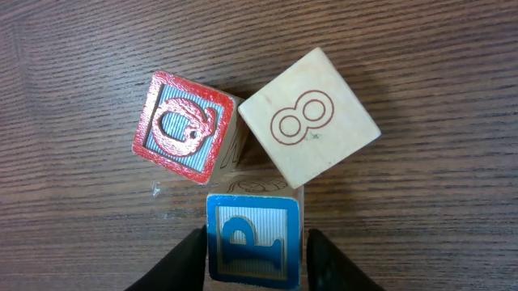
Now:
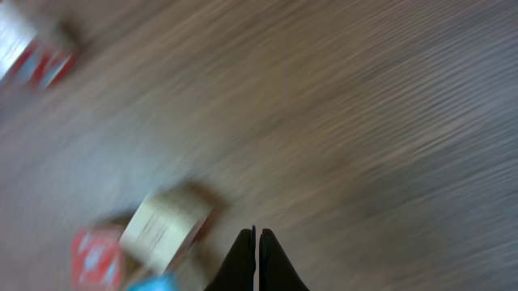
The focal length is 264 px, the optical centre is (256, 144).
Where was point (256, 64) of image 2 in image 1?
out of view
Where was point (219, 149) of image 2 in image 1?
[419, 34]
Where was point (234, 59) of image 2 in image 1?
out of view
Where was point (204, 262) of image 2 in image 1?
[315, 198]
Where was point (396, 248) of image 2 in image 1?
out of view
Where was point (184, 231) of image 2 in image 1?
[363, 134]
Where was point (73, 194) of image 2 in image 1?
[148, 31]
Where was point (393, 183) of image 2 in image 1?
out of view
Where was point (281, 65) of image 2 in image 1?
out of view
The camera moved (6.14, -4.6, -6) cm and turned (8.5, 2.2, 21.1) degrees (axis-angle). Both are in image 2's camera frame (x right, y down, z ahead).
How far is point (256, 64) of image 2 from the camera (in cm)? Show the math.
In image 1: out of view, so can't triangulate
Estimated depth ≈ 15.7 cm
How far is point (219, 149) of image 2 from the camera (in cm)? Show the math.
In image 1: (419, 34)
Lens distortion: small
With the camera's turn undone = (419, 34) rotated by (-8.5, -2.2, -21.1) degrees = (357, 34)
Disparity in x = 357 - 219 = 138 px
Pixels from centre = 357 - 256 = 101 px
Depth = (focal length × move right - pixels from centre × move ahead) / disparity = (264 × 6.14 - 101 × (-6)) / 138 = (1620.96 - (-606)) / 138 = 2226.96 / 138 = 16.1 cm
